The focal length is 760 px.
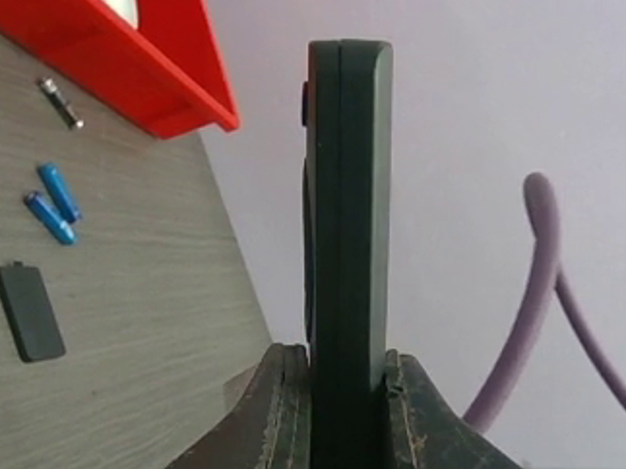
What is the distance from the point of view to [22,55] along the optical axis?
56.1 centimetres

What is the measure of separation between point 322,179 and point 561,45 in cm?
79.0

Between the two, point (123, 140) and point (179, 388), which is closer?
point (179, 388)

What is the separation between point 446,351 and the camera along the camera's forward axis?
829 mm

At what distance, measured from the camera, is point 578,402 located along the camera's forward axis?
798 millimetres

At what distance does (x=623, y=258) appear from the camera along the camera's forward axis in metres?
0.798

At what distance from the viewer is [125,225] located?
2.009ft

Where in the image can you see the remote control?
(347, 229)

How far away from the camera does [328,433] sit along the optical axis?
12.1 cm

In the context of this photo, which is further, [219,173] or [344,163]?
[219,173]

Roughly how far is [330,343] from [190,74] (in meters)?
0.678

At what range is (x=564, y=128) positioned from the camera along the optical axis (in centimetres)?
82.1

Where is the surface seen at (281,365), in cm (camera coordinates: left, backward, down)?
(0.5, -12.9, 2.2)

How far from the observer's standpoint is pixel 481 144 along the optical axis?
837 mm

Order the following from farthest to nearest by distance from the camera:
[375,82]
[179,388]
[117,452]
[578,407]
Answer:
[578,407] > [179,388] > [117,452] > [375,82]

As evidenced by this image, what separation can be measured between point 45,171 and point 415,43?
482 mm

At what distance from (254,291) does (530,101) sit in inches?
14.56

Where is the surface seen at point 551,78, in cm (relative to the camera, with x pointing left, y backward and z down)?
(-26.2, -82.8, -17.1)
